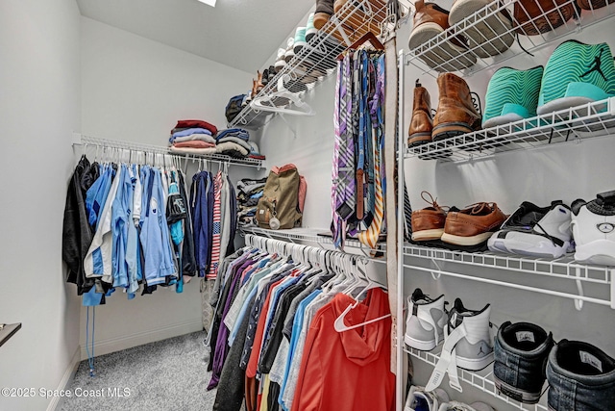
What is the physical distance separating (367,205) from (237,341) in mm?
970

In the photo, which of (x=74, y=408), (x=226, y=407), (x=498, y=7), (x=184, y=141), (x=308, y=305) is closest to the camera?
(x=498, y=7)

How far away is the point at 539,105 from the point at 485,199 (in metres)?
0.40

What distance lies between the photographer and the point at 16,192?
1072 millimetres

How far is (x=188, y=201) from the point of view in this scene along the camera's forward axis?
7.52 ft

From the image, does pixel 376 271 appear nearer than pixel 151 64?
Yes

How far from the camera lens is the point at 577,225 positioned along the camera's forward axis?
1.95ft

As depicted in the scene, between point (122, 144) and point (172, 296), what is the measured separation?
1.41 meters

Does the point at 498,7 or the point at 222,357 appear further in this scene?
the point at 222,357

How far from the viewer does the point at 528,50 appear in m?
0.87

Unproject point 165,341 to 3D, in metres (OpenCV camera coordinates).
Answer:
(-1.28, 1.22, 2.40)

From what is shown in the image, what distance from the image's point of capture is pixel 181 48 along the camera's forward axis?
2533mm

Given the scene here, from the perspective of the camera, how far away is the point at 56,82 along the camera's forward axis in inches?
59.5

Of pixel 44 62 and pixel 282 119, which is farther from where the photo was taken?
pixel 282 119

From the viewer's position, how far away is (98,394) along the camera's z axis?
1707mm

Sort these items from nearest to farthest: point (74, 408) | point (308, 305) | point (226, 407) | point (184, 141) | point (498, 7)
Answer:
point (498, 7) < point (308, 305) < point (226, 407) < point (74, 408) < point (184, 141)

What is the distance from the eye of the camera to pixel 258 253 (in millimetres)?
1902

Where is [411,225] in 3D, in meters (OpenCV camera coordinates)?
(0.36, 0.07, 0.93)

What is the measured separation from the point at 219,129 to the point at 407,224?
2350mm

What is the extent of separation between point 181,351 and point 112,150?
1.74 meters

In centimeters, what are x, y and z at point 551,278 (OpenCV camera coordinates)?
(72, 22, 79)

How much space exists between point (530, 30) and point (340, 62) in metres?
0.63

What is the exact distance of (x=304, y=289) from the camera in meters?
1.23
